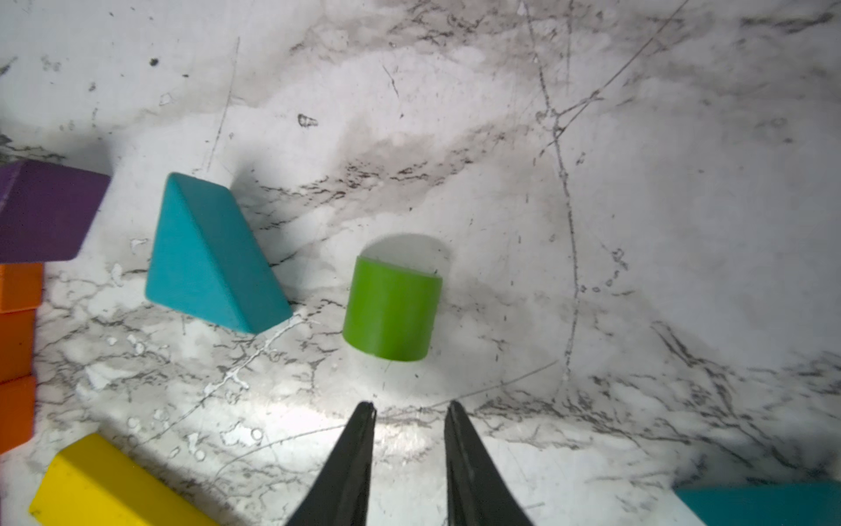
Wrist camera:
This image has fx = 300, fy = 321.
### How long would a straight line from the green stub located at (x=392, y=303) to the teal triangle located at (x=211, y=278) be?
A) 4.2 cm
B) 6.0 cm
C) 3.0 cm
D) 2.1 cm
B)

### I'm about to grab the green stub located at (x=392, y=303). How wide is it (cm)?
3.2 cm

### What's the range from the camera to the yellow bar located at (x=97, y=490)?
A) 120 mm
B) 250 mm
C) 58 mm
A)

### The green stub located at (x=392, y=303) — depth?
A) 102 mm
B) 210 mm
A)

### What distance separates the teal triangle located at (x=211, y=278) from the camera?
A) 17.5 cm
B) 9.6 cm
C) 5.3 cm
B)

